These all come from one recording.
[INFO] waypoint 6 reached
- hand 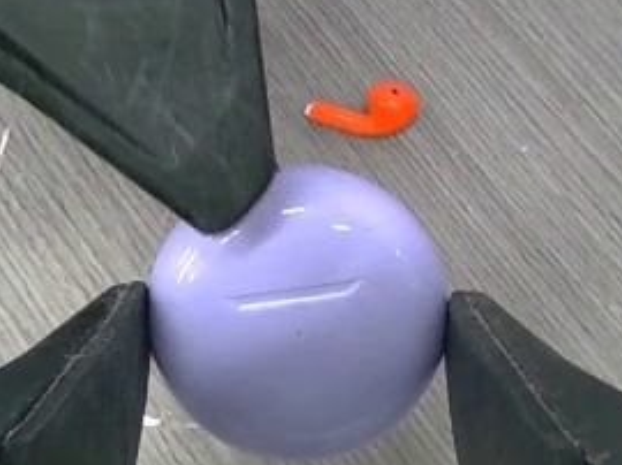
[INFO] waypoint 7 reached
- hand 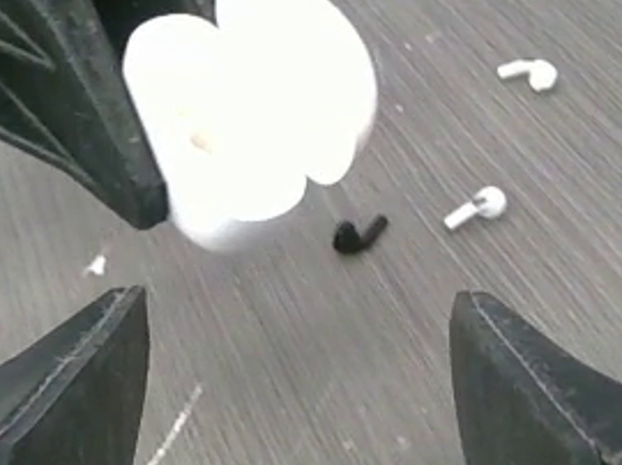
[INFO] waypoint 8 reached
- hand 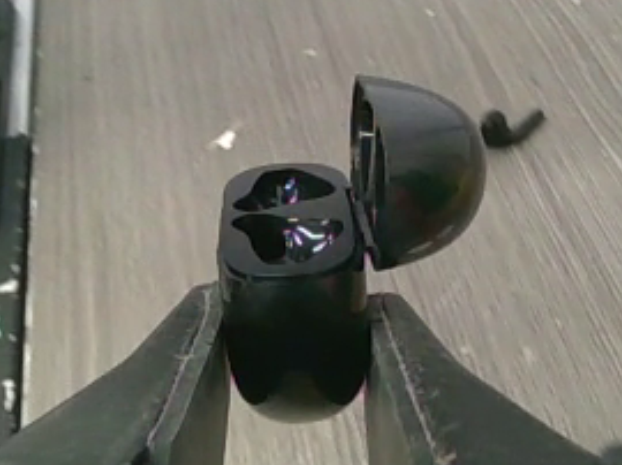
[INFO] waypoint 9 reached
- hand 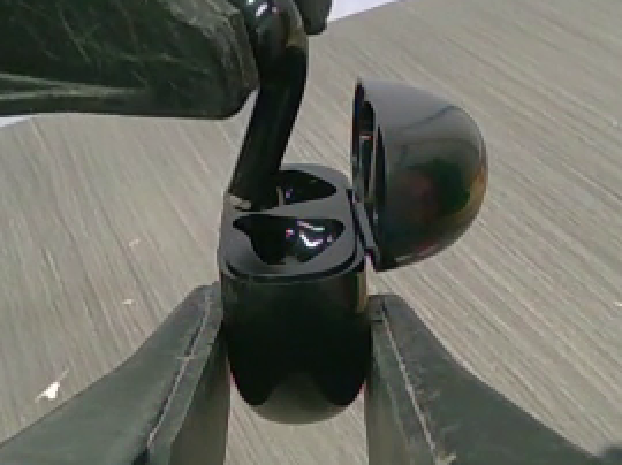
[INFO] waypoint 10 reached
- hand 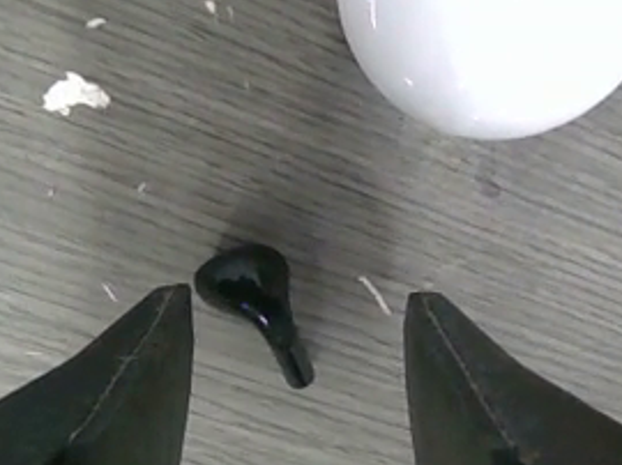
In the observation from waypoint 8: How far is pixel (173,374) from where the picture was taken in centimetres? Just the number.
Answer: 10.6
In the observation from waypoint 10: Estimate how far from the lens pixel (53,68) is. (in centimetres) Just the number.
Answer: 14.7
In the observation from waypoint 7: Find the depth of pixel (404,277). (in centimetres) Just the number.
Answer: 43.4
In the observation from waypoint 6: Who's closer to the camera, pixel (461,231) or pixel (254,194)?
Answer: pixel (254,194)
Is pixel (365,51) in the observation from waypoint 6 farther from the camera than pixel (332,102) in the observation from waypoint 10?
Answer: Yes.
